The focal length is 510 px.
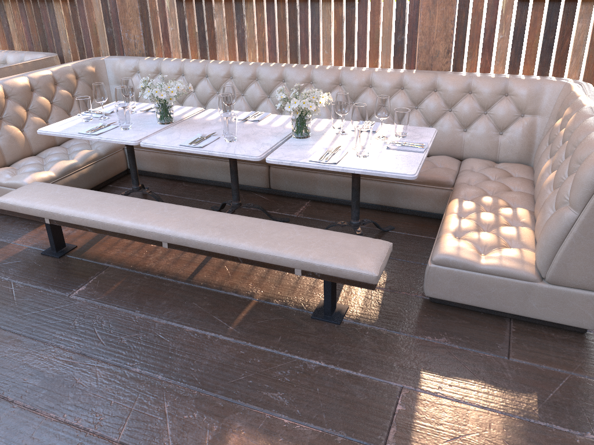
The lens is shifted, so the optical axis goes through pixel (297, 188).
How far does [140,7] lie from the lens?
4.62 m

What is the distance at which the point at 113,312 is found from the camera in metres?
2.62

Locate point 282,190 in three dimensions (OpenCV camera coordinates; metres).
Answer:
(-0.11, 0.02, 3.85)

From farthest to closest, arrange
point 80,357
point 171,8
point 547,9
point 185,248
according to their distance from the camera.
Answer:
point 171,8
point 547,9
point 185,248
point 80,357

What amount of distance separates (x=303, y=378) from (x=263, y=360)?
0.68 ft

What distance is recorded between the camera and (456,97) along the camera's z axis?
3.62 m

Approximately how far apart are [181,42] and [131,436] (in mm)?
3498

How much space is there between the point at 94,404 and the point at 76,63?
10.9ft

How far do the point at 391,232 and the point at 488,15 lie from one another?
167 centimetres

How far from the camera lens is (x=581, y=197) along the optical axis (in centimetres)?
214

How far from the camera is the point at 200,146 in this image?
2881mm

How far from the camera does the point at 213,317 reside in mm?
2565

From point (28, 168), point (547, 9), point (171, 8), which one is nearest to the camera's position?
point (547, 9)

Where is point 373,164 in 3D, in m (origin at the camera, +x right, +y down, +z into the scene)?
(0.39, -0.12, 2.58)

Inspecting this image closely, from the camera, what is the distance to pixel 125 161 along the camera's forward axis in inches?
168

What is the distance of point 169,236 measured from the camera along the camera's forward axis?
2577 millimetres

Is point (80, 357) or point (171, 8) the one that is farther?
point (171, 8)

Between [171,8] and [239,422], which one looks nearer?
[239,422]

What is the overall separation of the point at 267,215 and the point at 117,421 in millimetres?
1703

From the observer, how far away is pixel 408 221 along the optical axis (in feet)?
11.3

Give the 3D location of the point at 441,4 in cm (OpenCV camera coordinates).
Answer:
(102, -130, 365)

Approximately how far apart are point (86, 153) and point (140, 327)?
1.93m
